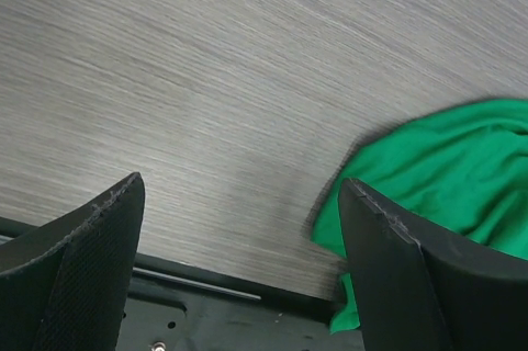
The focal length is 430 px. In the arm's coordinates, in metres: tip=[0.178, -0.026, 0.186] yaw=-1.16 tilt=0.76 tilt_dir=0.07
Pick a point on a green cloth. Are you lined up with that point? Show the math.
Green cloth: at (503, 172)
Where the gripper would land if it went straight down: (172, 117)
Gap right in the picture: about 0.298 m
Gap up in the picture: about -0.060 m
Picture right, in the arm's axes = (cos(yaw), sin(yaw)) = (cos(-1.16), sin(-1.16)) = (0.399, -0.917)
Picture up, in the arm's axes = (-sin(yaw), cos(yaw)) = (0.917, 0.399)
Move = gap right * picture right + gap up * picture up = 0.298 * (0.399, -0.917) + (-0.060) * (0.917, 0.399) = (0.064, -0.297) m
New position = tip + move = (0.178, -0.026) + (0.064, -0.297) = (0.242, -0.323) m
Distance to move = sqrt(0.064^2 + (-0.297)^2) = 0.304 m
Lined up (within 0.02 m)? 0.304 >= 0.02, so no
